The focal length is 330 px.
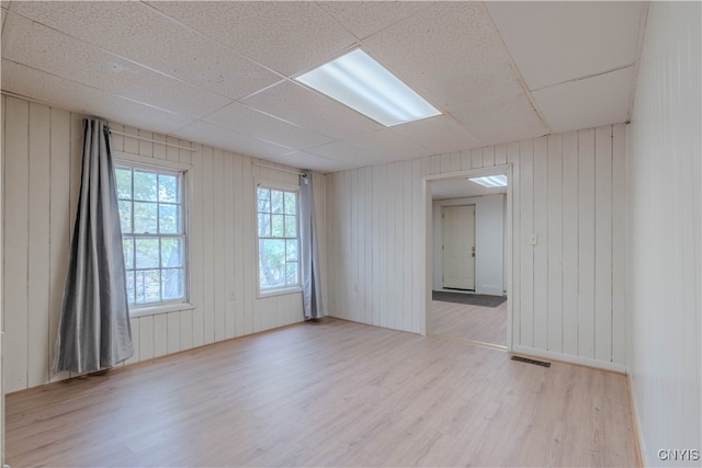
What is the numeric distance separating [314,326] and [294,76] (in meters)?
3.63

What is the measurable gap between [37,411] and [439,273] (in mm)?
7851

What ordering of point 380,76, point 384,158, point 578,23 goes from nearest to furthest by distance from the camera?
point 578,23, point 380,76, point 384,158

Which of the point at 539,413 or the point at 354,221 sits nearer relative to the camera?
the point at 539,413

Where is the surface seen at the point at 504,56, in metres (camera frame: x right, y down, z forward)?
(0.97, -1.12, 2.05)

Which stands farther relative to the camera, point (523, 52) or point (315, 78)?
point (315, 78)

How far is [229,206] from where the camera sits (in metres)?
4.23

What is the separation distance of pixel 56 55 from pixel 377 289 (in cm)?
419

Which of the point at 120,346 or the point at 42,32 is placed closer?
the point at 42,32

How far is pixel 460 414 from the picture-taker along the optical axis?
2393 mm

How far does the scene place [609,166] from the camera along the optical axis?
3213mm

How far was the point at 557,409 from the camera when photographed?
8.06 feet

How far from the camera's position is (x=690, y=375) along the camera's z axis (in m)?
0.93

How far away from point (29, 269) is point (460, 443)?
12.0 feet

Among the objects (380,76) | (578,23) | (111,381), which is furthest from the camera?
(111,381)

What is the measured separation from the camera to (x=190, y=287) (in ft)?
12.6

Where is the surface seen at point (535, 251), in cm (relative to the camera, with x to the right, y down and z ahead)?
(206, 20, 363)

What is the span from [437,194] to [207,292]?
18.4 feet

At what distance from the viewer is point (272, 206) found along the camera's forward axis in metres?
4.90

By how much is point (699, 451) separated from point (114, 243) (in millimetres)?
3957

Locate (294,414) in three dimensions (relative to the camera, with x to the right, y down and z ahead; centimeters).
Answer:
(-42, 133, 240)

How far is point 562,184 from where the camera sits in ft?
11.4

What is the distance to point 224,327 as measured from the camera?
13.6ft
